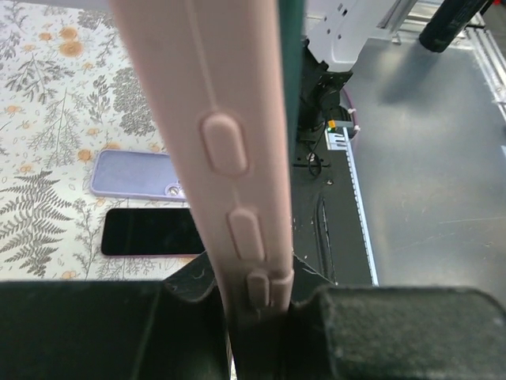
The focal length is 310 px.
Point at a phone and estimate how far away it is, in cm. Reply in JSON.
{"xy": [134, 231], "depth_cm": 42.7}
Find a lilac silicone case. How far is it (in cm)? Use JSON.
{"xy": [123, 173], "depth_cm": 46.5}
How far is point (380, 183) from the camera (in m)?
0.534
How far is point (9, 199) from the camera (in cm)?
42.7
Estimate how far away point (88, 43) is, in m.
0.571
